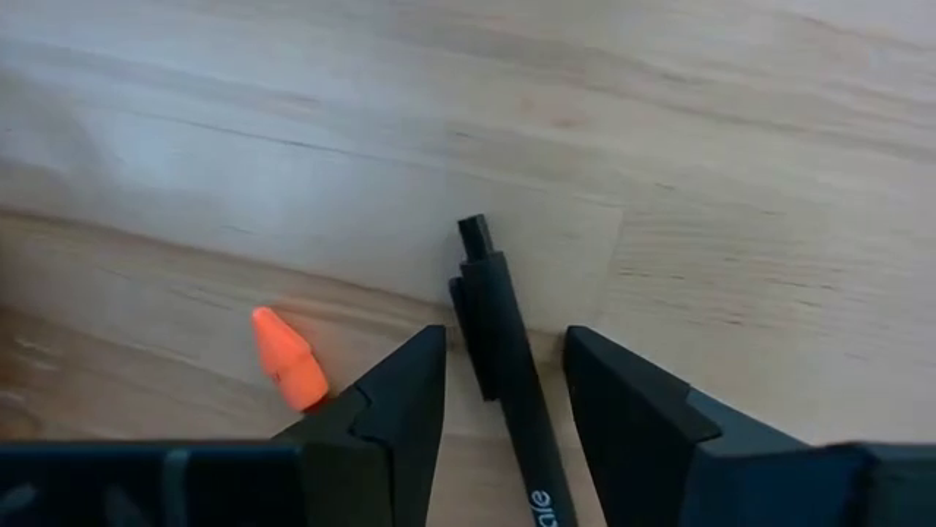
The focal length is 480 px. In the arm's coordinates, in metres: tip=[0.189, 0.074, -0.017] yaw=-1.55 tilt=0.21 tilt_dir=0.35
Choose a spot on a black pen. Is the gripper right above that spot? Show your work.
Black pen: at (497, 352)
Where the gripper would land: (515, 350)
Gap right in the image: about -0.003 m
Gap up in the image: about 0.001 m
Image right, in the arm's axes = (cos(yaw), sin(yaw)) = (cos(-1.55), sin(-1.55)) = (0.021, -1.000)
Image up, in the arm's axes = (-sin(yaw), cos(yaw)) = (1.000, 0.021)
Move = gap right * image right + gap up * image up = -0.003 * (0.021, -1.000) + 0.001 * (1.000, 0.021) = (0.001, 0.003) m
New position = tip + move = (0.189, 0.074) + (0.001, 0.003) = (0.190, 0.077) m
Length of the move = sqrt(0.001^2 + 0.003^2) = 0.003 m
Lined up (within 0.02 m)? 0.003 < 0.02, so yes
